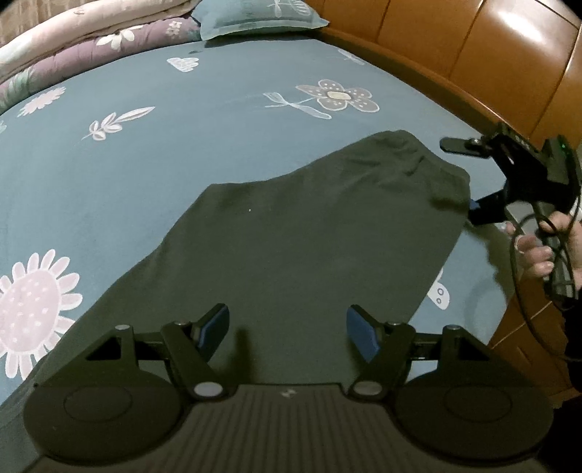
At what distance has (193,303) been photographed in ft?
0.632

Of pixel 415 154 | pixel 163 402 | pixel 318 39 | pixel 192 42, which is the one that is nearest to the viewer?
pixel 163 402

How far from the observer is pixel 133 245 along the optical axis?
22.1cm

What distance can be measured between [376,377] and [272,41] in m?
0.906

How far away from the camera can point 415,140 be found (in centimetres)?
33.9

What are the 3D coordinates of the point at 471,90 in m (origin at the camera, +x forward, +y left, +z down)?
(0.478, -0.459, -0.389)

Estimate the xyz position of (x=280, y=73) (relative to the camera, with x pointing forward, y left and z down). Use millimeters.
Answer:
(494, 15, -368)

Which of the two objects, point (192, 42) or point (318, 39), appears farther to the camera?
point (318, 39)

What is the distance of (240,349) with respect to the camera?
18.0 centimetres

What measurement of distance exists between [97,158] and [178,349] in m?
0.334

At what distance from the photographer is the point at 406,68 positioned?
1.910 feet

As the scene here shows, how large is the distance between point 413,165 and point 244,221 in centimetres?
23.8

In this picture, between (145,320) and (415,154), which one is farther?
(415,154)

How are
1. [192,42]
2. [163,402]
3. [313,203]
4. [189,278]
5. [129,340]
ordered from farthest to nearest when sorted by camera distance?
[192,42] > [313,203] > [189,278] > [129,340] > [163,402]

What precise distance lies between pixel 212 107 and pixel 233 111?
37mm

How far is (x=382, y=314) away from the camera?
21.5 cm

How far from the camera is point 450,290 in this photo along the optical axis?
9.61 inches

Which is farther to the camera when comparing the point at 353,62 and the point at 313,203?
the point at 353,62

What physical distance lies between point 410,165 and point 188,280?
0.300m

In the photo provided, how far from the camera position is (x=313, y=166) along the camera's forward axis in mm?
297

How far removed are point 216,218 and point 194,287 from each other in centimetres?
6.7

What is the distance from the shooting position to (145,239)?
0.744 ft

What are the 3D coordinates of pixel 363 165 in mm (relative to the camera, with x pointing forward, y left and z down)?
(312, -92, -99)
